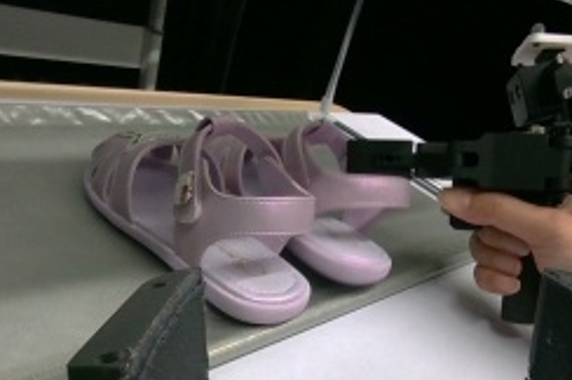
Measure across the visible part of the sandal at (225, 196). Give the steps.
True span ≈ 8.5 cm
Opposite edges: (169, 266), (268, 144)
Span in pixels = √((268 - 169)² + (266 - 144)²) = 157 px
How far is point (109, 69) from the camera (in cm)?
183.6
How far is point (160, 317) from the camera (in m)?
0.08
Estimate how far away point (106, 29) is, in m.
1.70
